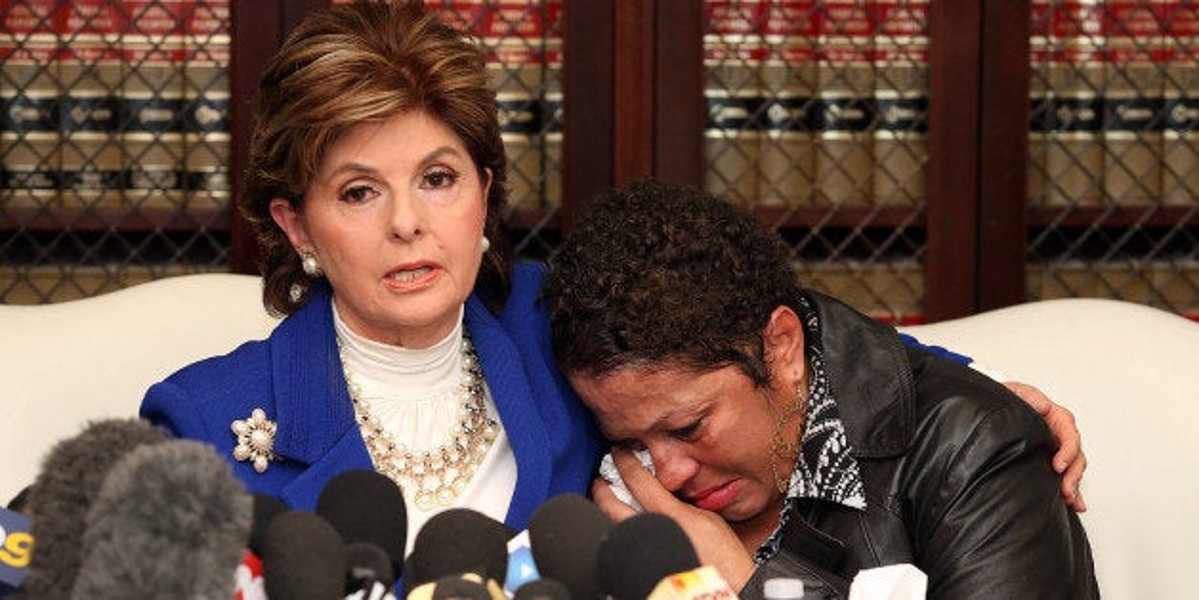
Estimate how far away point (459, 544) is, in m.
2.23
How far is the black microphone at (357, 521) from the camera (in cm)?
224.4
